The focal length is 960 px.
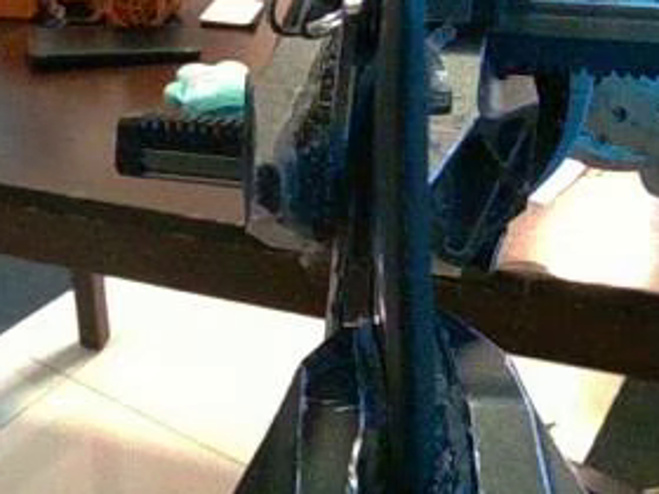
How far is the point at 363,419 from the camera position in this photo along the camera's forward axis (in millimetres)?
84

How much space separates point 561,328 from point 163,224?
261 millimetres

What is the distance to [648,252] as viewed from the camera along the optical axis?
60.3cm

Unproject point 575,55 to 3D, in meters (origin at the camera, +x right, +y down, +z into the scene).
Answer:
(0.041, -0.032, 0.163)

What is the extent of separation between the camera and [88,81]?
82.3 cm

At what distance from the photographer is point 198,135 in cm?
17.9

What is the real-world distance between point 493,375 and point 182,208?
56.9 centimetres

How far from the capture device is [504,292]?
0.598 m

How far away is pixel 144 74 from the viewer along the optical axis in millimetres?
832

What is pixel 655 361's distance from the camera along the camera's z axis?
60.2 cm

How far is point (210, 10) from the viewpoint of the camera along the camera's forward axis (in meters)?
0.946

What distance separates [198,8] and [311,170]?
88.5 cm

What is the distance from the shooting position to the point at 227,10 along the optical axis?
37.26 inches

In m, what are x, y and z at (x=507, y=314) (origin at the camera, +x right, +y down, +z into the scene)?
(0.110, 0.040, 0.608)

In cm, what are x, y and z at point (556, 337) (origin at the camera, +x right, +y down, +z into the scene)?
(14.0, 5.5, 61.1)
